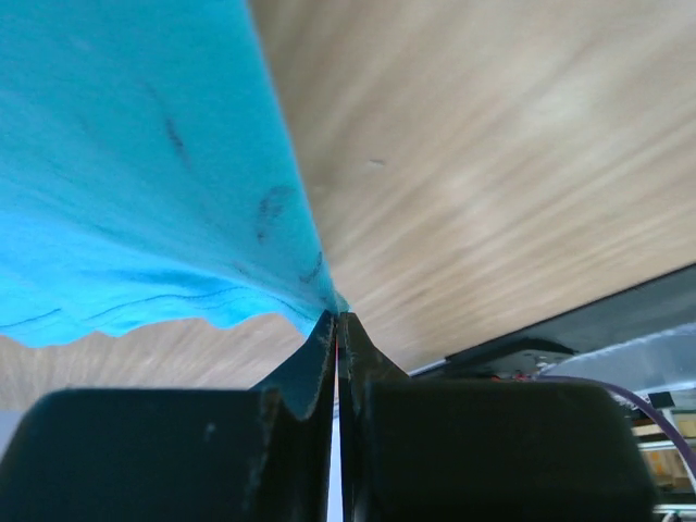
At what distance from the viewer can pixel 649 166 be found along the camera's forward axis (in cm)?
13.9

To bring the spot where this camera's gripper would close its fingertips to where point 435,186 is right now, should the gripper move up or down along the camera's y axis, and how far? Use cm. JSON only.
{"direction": "up", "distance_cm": 4.3}

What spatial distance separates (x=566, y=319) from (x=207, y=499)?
297 mm

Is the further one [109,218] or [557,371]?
[557,371]

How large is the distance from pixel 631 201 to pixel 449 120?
93 mm

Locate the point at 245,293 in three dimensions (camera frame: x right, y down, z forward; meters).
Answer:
(-0.045, 0.013, 0.184)

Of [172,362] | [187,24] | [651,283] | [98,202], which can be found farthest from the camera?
[172,362]

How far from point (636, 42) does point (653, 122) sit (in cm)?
3.4

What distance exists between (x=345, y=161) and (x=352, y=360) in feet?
0.190

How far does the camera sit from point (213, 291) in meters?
0.182

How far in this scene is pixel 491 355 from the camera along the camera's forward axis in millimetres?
345

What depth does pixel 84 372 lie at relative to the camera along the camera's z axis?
29.8cm

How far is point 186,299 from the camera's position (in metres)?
0.186

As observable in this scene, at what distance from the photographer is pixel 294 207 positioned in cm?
13.5

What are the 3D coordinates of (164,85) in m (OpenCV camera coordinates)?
(-0.039, -0.038, 0.091)

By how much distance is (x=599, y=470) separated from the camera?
0.099 ft

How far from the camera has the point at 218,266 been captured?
6.12 inches

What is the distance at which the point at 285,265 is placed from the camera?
0.156 metres

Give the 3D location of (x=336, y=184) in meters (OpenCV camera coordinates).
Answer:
(-0.004, -0.024, 0.132)

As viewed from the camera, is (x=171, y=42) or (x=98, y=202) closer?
(x=171, y=42)

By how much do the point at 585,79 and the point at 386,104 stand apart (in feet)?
0.161

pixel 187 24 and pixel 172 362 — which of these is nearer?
pixel 187 24

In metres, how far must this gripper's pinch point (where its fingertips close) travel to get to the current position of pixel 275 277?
0.029

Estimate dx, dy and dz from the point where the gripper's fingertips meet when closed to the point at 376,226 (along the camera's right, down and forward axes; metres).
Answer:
(0.014, -0.032, 0.008)

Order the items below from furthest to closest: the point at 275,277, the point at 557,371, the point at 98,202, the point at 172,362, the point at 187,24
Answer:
the point at 557,371, the point at 172,362, the point at 275,277, the point at 98,202, the point at 187,24

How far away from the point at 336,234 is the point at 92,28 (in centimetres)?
9.8

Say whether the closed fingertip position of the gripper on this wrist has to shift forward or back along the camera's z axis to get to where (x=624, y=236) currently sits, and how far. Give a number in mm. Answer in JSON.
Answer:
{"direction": "forward", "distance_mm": 35}
